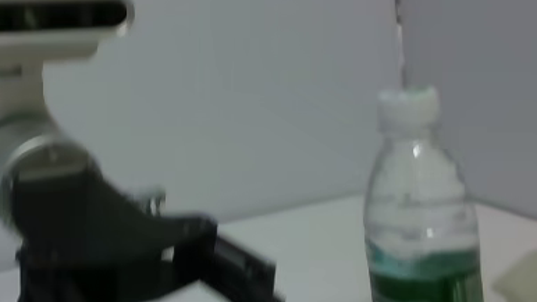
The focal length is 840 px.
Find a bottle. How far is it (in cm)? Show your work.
Pixel: (422, 259)
Edges: (366, 256), (479, 247)
Apparent size = √((479 - 366)² + (256 - 247)²) = 113 px
Actual size ≈ 5.8 cm
Distance = focal length × actual size / apparent size = 840 × 5.8 / 113 = 43.1 cm
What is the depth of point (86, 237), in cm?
36.2
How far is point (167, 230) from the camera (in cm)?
37.7
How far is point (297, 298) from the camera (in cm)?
66.1
